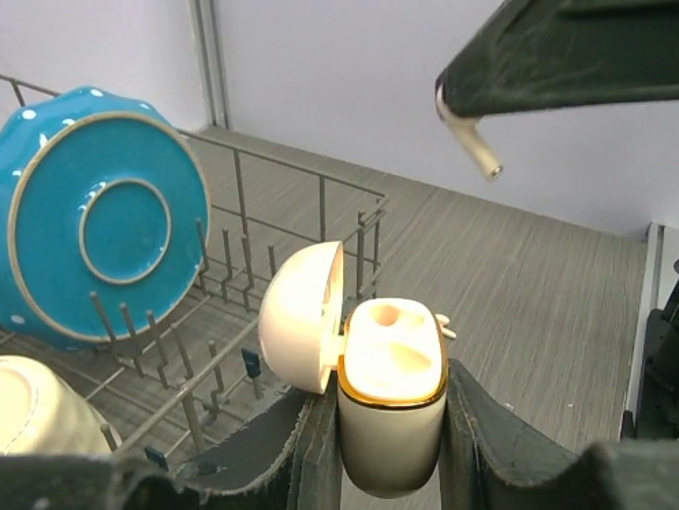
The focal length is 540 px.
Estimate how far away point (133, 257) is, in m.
0.41
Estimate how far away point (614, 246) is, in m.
0.70
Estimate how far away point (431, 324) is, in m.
0.12
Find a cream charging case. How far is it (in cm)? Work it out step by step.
Position in the image: (388, 354)
Opposite edges: (291, 258), (436, 458)
Apparent size = sqrt((436 - 291)^2 + (458 - 258)^2) = 247 px
Real size: about 5.1 cm
Depth = focal length * real size / apparent size = 540 * 5.1 / 247 = 11.1 cm
